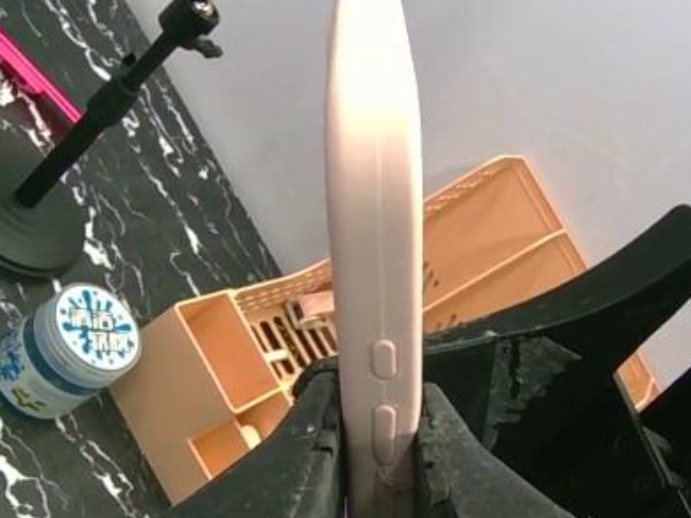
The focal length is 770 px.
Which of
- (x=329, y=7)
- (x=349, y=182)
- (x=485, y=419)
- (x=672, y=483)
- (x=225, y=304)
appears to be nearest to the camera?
(x=349, y=182)

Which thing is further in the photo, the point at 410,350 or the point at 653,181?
the point at 653,181

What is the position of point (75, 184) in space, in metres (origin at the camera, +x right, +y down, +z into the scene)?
(-0.221, -0.060, 0.646)

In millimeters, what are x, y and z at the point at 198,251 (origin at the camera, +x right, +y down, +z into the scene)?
(-135, -6, 727)

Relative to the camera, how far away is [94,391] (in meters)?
0.480

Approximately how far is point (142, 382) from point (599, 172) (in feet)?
1.445

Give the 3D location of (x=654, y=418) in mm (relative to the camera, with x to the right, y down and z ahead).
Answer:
(88, 45, 209)

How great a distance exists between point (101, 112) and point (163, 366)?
17.3 cm

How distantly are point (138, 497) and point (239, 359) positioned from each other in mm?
118

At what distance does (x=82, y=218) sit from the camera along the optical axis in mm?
600

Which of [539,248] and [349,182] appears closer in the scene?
[349,182]

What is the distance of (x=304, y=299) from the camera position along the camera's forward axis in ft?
2.499

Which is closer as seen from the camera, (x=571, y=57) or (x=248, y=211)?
(x=571, y=57)

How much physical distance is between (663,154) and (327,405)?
626mm

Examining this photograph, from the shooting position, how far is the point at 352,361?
0.107 m

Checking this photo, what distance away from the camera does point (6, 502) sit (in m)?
0.449

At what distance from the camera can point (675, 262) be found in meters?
0.200

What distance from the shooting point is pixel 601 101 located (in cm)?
68.9

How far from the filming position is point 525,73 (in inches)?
28.21

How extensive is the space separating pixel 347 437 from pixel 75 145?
462 millimetres

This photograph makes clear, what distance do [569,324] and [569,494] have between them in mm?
48

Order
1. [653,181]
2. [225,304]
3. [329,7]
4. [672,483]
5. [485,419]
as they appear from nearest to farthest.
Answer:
1. [672,483]
2. [485,419]
3. [225,304]
4. [653,181]
5. [329,7]

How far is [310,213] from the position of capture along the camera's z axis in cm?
83.8
